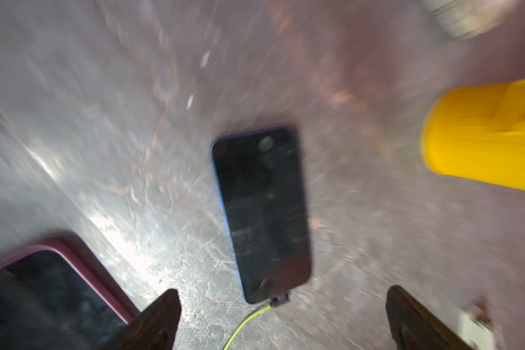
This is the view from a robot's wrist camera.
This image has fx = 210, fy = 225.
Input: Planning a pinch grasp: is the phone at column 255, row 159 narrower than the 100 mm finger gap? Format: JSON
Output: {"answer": true}
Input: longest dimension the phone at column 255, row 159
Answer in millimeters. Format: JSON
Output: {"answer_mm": 152}
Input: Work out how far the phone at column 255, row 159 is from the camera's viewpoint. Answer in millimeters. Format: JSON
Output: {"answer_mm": 169}
